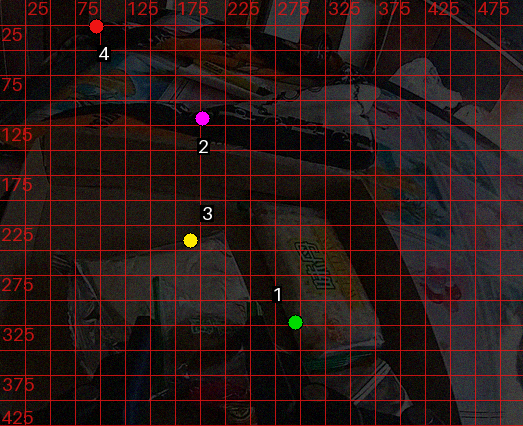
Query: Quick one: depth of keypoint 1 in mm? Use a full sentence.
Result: Keypoint 1 has a depth from the camera of 159 millimetres.
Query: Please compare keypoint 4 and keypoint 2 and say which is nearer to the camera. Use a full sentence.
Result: The nearer to the camera, of keypoint 4 and keypoint 2, is keypoint 2.
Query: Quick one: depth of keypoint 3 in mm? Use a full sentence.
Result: In this image, the depth of keypoint 3 is roughly 157 millimetres.
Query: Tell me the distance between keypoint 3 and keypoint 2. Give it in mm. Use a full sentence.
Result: As the crow flies, keypoint 3 to keypoint 2 is 140 millimetres.
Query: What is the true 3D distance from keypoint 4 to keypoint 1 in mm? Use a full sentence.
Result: The straight-line distance between keypoint 4 and keypoint 1 is 384 millimetres.
